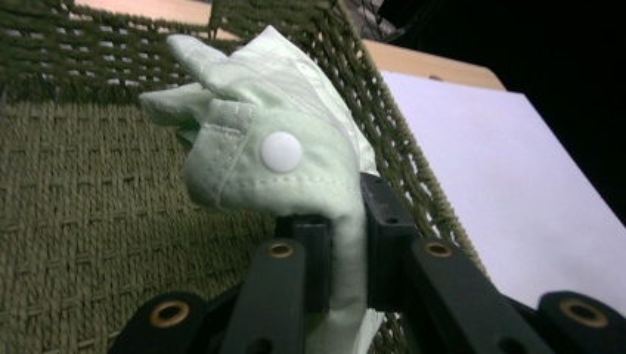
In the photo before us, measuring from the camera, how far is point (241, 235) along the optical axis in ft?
0.773

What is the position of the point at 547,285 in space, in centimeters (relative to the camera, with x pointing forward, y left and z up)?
(38.5, -28.3, -13.1)

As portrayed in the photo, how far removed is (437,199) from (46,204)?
229 mm

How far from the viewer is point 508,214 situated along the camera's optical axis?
0.427 metres

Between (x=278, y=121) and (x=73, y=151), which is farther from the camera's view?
(x=73, y=151)

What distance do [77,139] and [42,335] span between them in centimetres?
12.2

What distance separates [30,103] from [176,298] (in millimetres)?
237

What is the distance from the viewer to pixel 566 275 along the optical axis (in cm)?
41.5

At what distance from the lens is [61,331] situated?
0.166 metres

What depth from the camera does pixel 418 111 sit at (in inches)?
18.05

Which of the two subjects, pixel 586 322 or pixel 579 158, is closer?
pixel 586 322

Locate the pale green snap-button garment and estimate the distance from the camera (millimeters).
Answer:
(272, 157), 82 millimeters

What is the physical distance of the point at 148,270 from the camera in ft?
0.648

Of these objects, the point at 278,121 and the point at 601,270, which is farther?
the point at 601,270

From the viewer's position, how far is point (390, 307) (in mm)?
83

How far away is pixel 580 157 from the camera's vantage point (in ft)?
3.325

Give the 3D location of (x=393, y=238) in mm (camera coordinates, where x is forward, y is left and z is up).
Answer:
(78, -20, -15)

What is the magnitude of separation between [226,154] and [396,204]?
0.048m
